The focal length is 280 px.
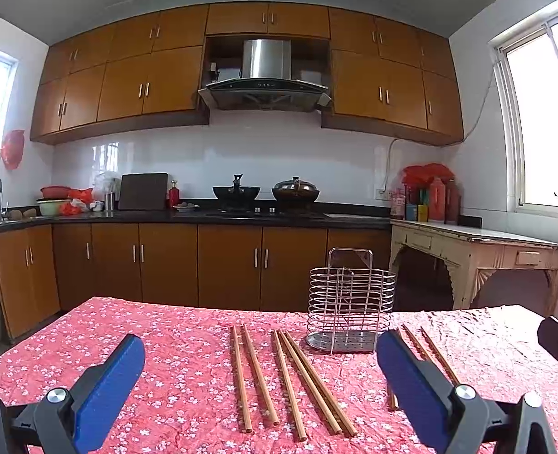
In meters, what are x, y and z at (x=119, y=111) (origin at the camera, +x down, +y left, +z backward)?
(-0.862, 1.114, -1.648)

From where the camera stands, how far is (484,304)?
918 mm

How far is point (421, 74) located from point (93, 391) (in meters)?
2.375

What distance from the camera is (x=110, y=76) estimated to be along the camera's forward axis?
5.301 ft

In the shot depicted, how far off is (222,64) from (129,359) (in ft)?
7.851

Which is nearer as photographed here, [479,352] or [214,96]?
[479,352]

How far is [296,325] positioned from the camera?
510mm

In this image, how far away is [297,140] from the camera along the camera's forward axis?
6.865 ft

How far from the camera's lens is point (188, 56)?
163.7cm

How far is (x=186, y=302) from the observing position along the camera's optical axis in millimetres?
1589

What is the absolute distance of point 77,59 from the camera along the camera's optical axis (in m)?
1.575

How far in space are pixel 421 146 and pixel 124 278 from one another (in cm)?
249.8

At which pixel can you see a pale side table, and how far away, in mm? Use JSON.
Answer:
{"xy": [476, 250], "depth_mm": 811}

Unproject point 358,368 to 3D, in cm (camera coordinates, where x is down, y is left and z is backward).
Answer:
(20.4, -12.0, -36.2)

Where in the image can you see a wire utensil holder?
(349,301)

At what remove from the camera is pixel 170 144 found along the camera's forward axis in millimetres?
2051

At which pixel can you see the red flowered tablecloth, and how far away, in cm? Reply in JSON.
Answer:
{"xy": [172, 450], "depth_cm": 18.7}

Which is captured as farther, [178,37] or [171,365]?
[178,37]

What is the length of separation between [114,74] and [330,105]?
160.6cm

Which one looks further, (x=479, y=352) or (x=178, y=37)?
(x=178, y=37)
